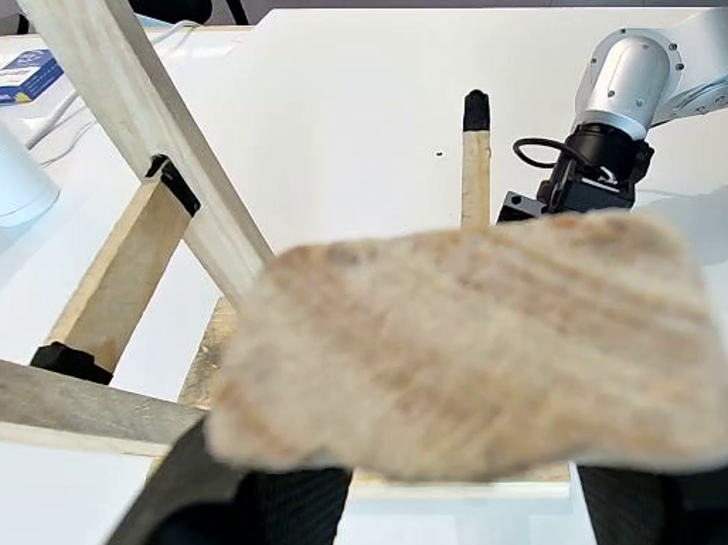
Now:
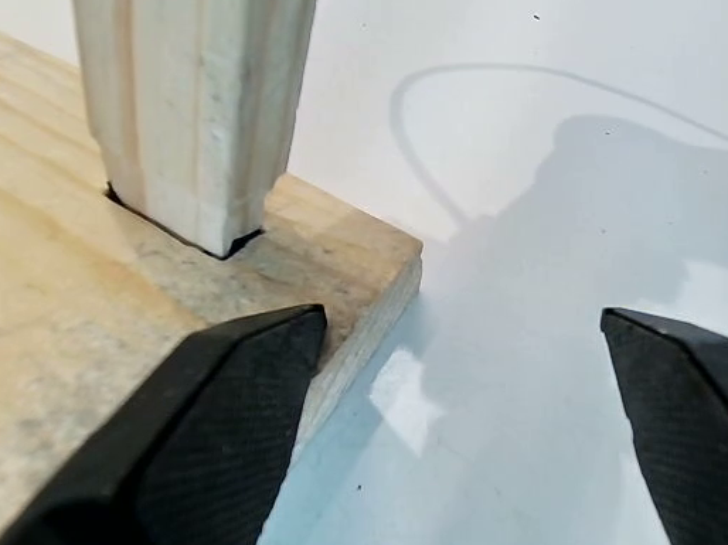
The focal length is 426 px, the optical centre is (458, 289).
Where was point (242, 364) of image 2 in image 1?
on the gripper
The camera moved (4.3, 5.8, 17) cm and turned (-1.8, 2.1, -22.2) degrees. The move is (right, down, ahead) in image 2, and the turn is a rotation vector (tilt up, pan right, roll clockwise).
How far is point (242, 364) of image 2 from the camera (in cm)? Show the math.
Same point in image 1: it moves with the camera, so can't triangulate
Depth ~ 6.8 cm
